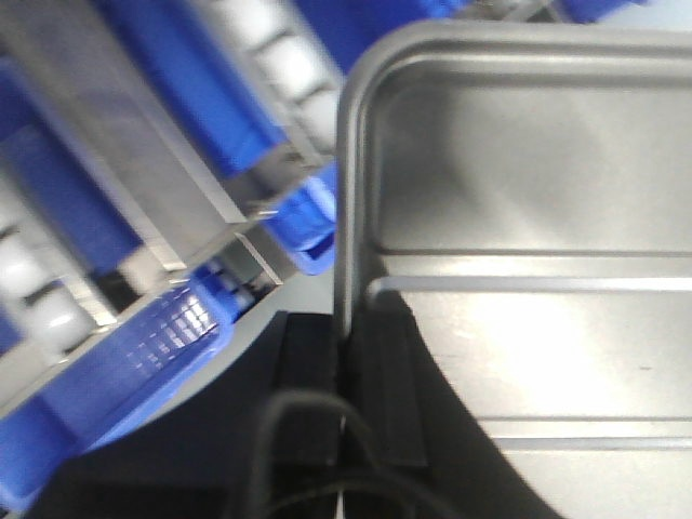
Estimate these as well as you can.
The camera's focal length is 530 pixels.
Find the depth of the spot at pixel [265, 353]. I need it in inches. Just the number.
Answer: 3.8
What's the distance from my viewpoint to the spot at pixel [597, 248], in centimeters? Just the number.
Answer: 12.5
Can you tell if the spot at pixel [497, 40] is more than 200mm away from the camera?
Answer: Nope.
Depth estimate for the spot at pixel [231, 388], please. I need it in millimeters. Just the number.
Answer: 81
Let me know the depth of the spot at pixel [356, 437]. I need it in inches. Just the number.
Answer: 2.9
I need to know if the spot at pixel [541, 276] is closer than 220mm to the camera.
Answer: Yep.
